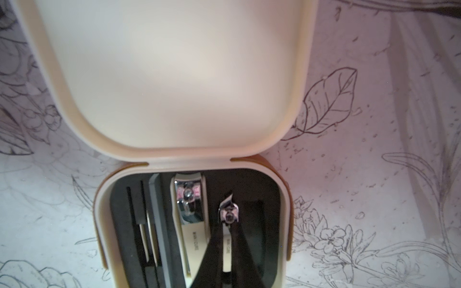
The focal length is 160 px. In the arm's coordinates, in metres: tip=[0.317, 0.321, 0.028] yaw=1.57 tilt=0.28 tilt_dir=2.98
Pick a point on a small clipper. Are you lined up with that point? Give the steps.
Small clipper: pixel (228, 212)
Where the gripper would land: (226, 214)
Error right in the image ≈ 0.000 m
Error up in the image ≈ 0.011 m
Image right, in the arm's axes = (cos(yaw), sin(yaw)) = (cos(1.57), sin(1.57)) = (0.001, 1.000)
Image up, in the arm's axes = (-sin(yaw), cos(yaw)) = (-1.000, 0.001)
Move = error right × image right + error up × image up = 0.000 × (0.001, 1.000) + 0.011 × (-1.000, 0.001) = (-0.011, 0.000) m
New position = tip + move = (0.317, 0.321) + (-0.011, 0.000) = (0.306, 0.321) m
Distance to move = √((-0.011)² + 0.000²) = 0.011 m
Lined up (within 0.02 m)? 0.011 < 0.02, so yes
